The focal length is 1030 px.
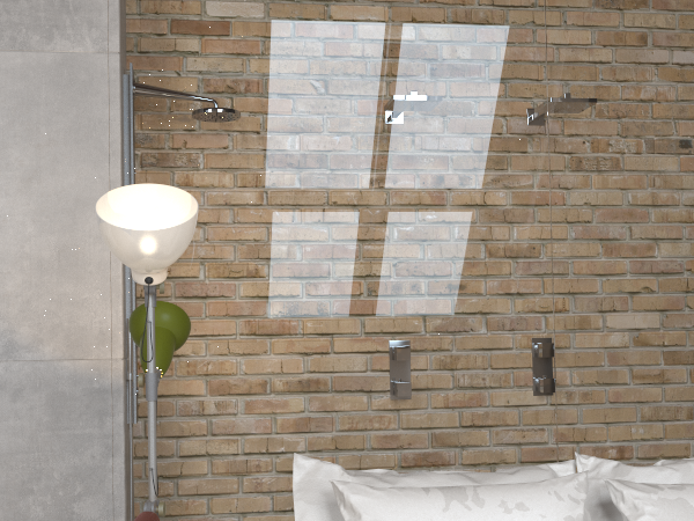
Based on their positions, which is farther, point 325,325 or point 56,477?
point 56,477

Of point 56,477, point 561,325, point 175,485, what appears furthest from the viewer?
point 56,477

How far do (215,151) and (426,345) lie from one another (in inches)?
35.5

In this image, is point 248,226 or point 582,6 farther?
point 582,6

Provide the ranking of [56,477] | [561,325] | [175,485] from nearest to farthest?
[175,485] → [561,325] → [56,477]

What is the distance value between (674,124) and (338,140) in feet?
3.74

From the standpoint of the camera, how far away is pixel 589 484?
305 centimetres

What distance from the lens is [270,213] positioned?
10.6ft

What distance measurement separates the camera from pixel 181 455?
312 centimetres

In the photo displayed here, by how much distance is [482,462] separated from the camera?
3.26m

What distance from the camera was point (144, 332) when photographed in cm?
266

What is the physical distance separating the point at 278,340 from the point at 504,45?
3.98ft

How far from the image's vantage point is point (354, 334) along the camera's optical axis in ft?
10.6

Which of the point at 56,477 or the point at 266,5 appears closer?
the point at 266,5

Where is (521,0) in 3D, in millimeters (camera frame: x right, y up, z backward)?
(570, 850, -3407)

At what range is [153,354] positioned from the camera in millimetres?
2773

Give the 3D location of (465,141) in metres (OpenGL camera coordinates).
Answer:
(0.38, 0.38, -3.34)

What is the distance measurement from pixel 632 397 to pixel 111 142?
6.09 ft

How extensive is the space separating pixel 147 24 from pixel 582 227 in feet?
5.03

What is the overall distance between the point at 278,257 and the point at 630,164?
1212 mm

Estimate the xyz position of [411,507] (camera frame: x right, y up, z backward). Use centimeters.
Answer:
(17, -65, -268)

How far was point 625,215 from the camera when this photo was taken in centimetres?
340

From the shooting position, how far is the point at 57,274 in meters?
3.72
